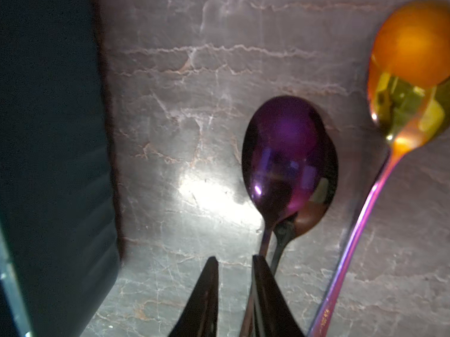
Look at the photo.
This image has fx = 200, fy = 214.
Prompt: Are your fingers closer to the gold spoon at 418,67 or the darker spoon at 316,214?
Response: The darker spoon.

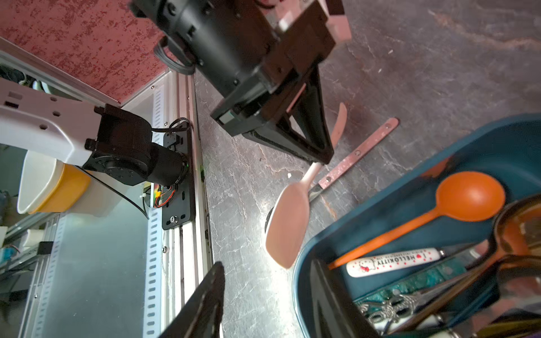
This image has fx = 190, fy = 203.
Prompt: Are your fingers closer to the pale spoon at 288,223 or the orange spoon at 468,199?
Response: The pale spoon.

